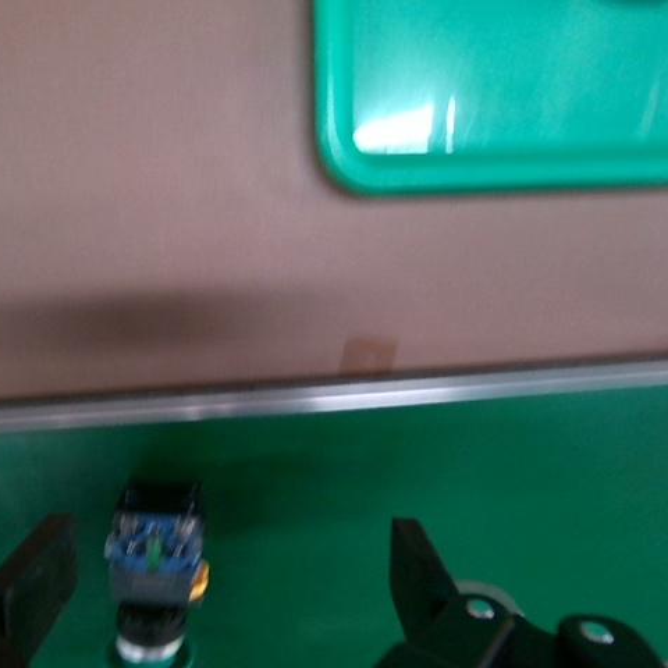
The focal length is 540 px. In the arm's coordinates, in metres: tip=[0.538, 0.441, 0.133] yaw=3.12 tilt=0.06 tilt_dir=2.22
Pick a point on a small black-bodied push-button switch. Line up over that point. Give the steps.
Small black-bodied push-button switch: at (156, 558)
Going straight down, the gripper lands at: (240, 451)
Gap right in the picture: about -0.035 m
Gap up in the picture: about -0.041 m
Picture right, in the arm's axes = (cos(yaw), sin(yaw)) = (cos(3.12), sin(3.12)) = (-1.000, 0.022)
Picture up, in the arm's axes = (-sin(yaw), cos(yaw)) = (-0.022, -1.000)
Move = gap right * picture right + gap up * picture up = -0.035 * (-1.000, 0.022) + (-0.041) * (-0.022, -1.000) = (0.036, 0.040) m
New position = tip + move = (0.538, 0.441) + (0.036, 0.040) = (0.574, 0.481) m
Distance to move = sqrt(0.036^2 + 0.040^2) = 0.054 m
Lined up before moving (within 0.02 m)? 0.054 >= 0.02, so no
